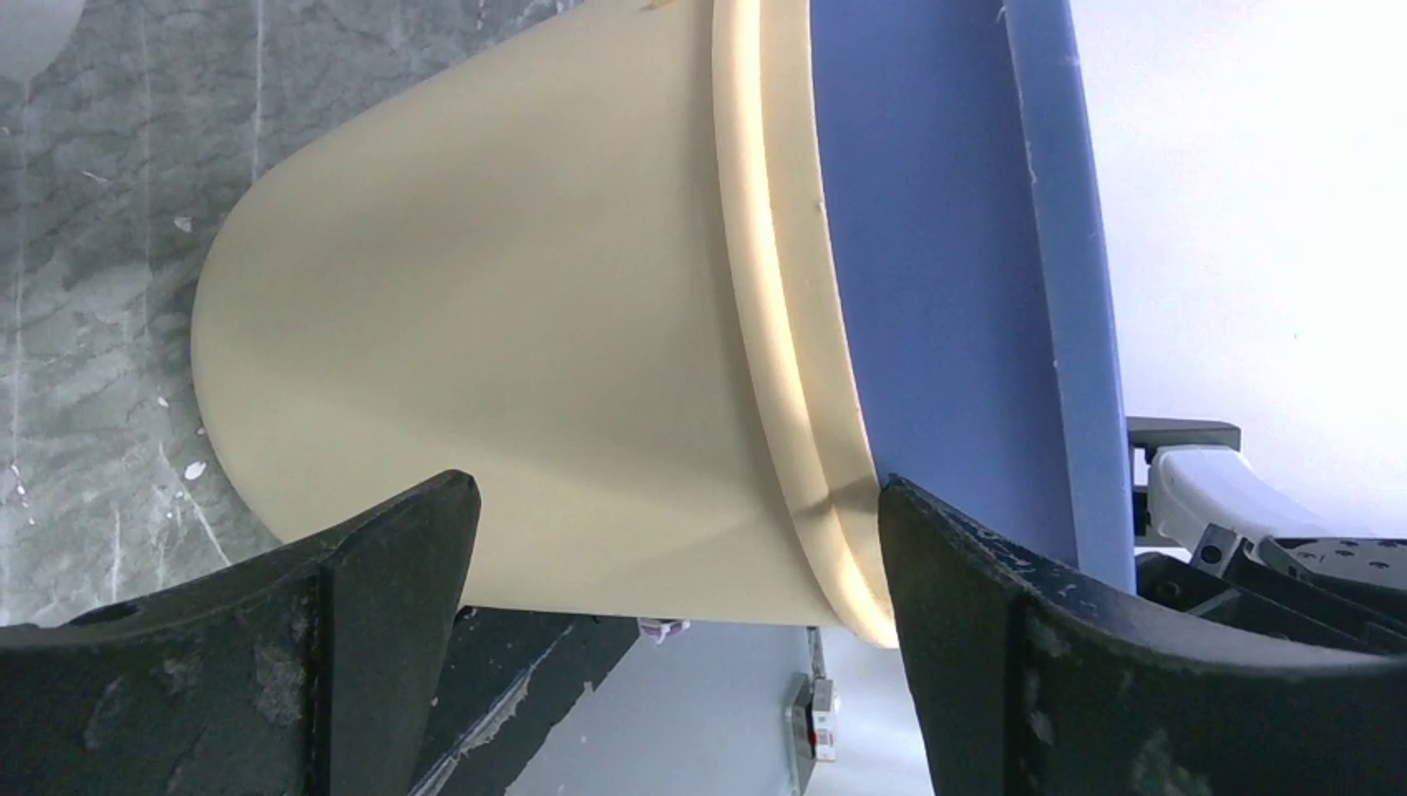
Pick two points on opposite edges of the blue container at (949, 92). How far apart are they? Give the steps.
Physical span: about 4.4 cm
Opposite edges: (843, 311), (1106, 278)
Span in the image = sqrt((1106 - 843)^2 + (311 - 278)^2) = 265 px
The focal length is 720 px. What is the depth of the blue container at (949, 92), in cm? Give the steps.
Depth = focal length * physical span / span in the image = 720 * 4.4 / 265 = 12.0 cm
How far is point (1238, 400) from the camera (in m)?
0.609
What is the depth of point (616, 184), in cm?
14.7
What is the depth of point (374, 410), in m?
0.202
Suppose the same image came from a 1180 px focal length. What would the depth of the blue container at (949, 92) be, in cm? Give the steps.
Depth = focal length * physical span / span in the image = 1180 * 4.4 / 265 = 19.6 cm
